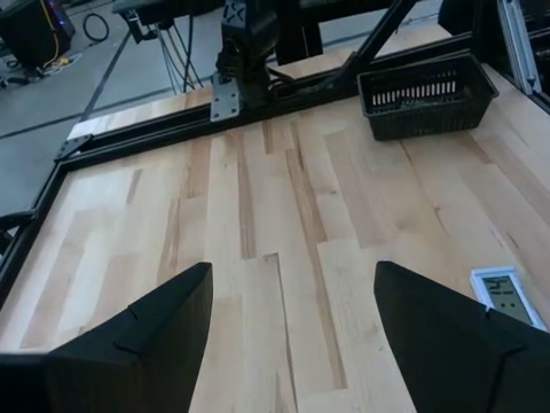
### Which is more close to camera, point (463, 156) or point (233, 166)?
point (463, 156)

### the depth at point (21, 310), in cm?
44.1

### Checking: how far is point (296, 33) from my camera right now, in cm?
81.0

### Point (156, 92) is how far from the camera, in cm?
285.6

